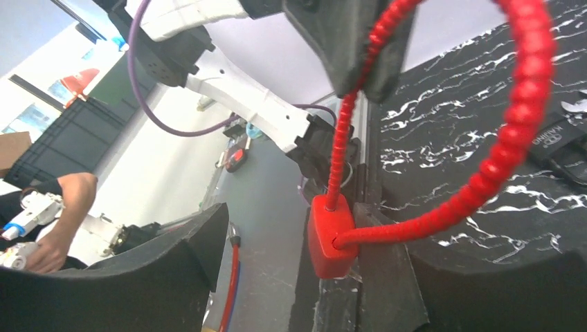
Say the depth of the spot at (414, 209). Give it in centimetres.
Looks like 44.8 cm.

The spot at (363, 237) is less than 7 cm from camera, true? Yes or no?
No

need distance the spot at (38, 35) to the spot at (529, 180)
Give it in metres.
Roughly 3.247 m in a straight line.

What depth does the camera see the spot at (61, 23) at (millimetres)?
That's 2473 mm.

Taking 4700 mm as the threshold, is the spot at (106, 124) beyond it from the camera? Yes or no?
No

